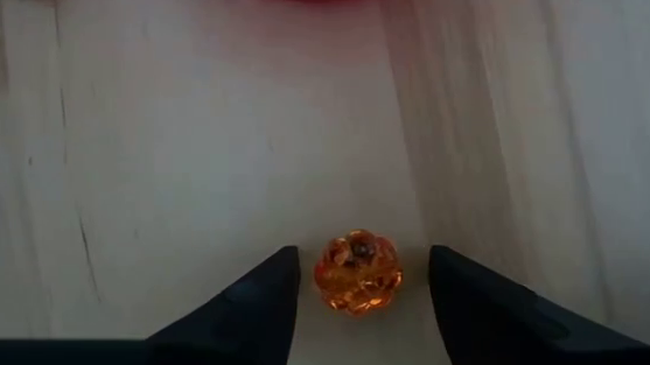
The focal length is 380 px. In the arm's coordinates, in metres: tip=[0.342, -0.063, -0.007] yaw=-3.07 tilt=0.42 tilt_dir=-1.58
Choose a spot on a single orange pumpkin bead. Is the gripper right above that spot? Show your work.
Single orange pumpkin bead: at (356, 272)
Spot straight below the gripper: (363, 261)
Gap right in the image ~ -0.002 m
Gap up in the image ~ -0.003 m
Image right, in the arm's axes = (cos(yaw), sin(yaw)) = (cos(-3.07), sin(-3.07)) = (-0.997, -0.072)
Image up, in the arm's axes = (-sin(yaw), cos(yaw)) = (0.072, -0.997)
Move = gap right * image right + gap up * image up = -0.002 * (-0.997, -0.072) + (-0.003) * (0.072, -0.997) = (0.002, 0.003) m
New position = tip + move = (0.342, -0.063) + (0.002, 0.003) = (0.344, -0.060) m
Length of the move = sqrt(0.002**2 + 0.003**2) = 0.004 m
Lined up (within 0.02 m)? 0.004 < 0.02, so yes
